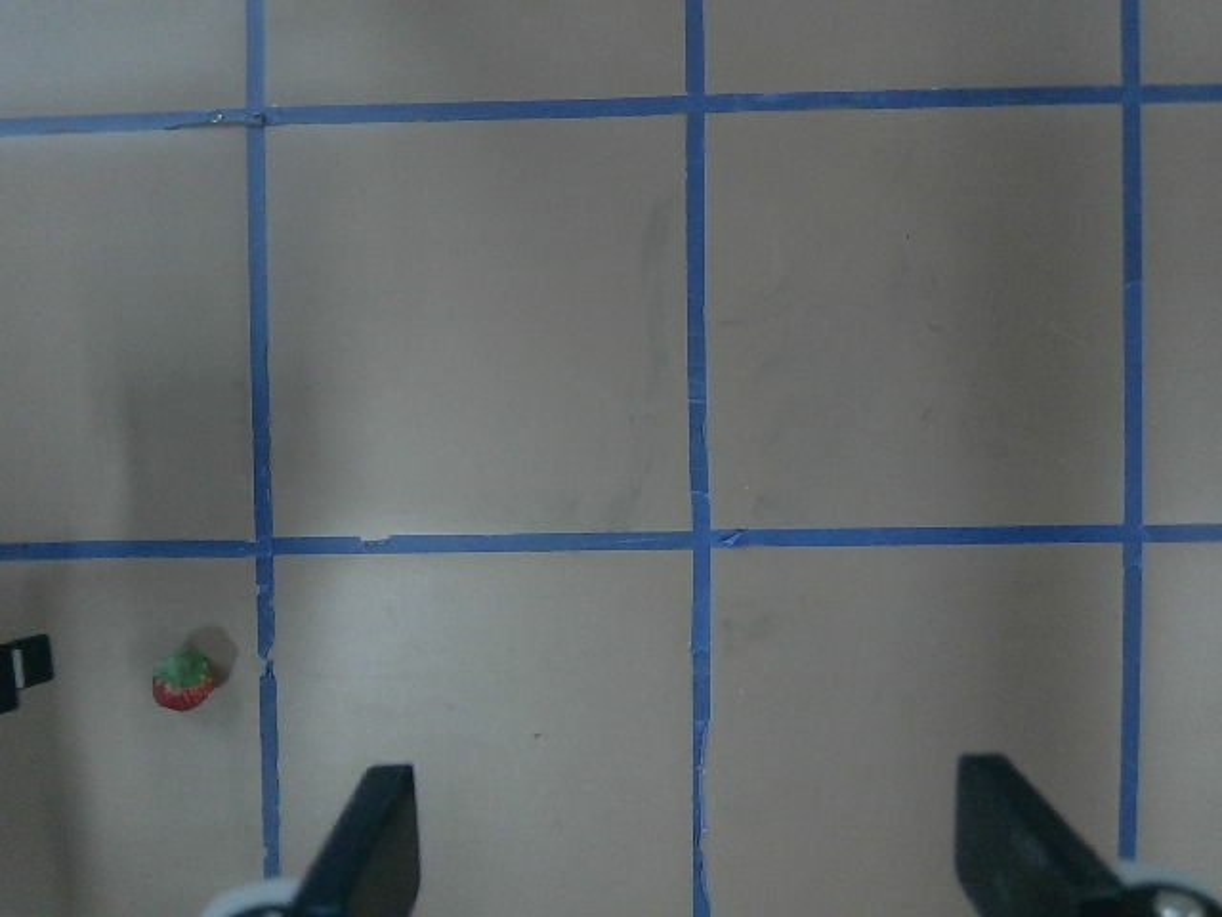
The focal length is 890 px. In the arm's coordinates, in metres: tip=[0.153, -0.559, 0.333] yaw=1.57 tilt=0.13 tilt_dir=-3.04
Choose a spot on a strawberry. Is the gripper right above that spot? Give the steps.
Strawberry: at (184, 679)
Spot straight below the gripper: (652, 581)
Error right in the image ≈ -0.250 m
Error up in the image ≈ -0.043 m
Image right, in the arm's axes = (cos(yaw), sin(yaw)) = (cos(1.57), sin(1.57)) = (0.001, 1.000)
Image up, in the arm's axes = (-sin(yaw), cos(yaw)) = (-1.000, 0.001)
Move = error right × image right + error up × image up = -0.250 × (0.001, 1.000) + (-0.043) × (-1.000, 0.001) = (0.043, -0.250) m
Target = tip + move = (0.153, -0.559) + (0.043, -0.250) = (0.196, -0.809) m
Distance to move = √(0.043² + (-0.250)²) = 0.254 m
Lined up (within 0.02 m)? 0.254 ≥ 0.02, so no
